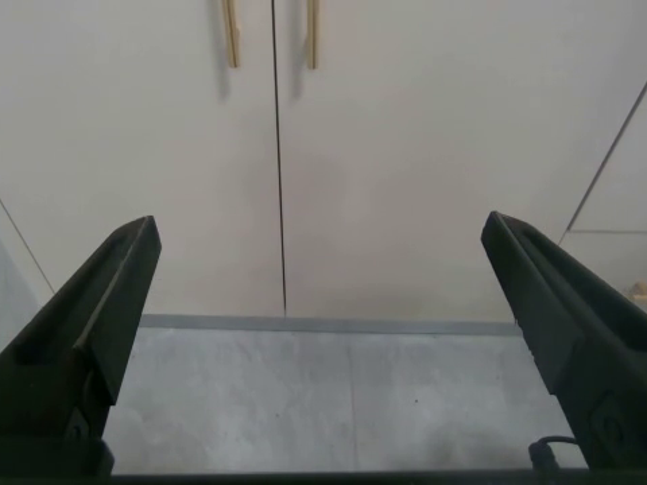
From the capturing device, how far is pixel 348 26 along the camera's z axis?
443mm

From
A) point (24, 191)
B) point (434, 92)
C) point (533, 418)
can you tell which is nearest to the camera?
point (434, 92)

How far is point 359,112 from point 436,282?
0.32 metres

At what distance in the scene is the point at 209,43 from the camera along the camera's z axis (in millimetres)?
448

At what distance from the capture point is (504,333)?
2.869ft

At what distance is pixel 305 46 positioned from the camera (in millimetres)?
454

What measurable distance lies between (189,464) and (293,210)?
1.457 feet

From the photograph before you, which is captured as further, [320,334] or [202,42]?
[320,334]

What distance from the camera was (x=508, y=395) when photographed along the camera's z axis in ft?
2.63

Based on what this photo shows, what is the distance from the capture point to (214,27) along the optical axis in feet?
1.44

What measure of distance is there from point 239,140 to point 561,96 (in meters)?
0.37

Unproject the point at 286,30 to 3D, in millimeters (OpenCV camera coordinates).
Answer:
(-39, -216, 443)

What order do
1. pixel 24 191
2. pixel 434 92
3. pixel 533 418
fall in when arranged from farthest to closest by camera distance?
pixel 533 418 → pixel 24 191 → pixel 434 92

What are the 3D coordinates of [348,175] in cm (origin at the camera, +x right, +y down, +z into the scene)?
(2.9, -8.6, 56.7)

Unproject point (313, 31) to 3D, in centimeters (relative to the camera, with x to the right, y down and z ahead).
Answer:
(-1.1, -20.5, 42.5)

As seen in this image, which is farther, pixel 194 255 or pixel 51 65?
pixel 194 255

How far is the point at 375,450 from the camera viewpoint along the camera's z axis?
716 mm

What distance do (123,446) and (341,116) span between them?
0.62 m

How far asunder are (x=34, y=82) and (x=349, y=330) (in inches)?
25.93

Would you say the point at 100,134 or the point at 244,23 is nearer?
the point at 244,23

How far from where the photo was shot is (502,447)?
2.403 ft

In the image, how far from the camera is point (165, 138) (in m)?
0.52

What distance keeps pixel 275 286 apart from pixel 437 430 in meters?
0.37
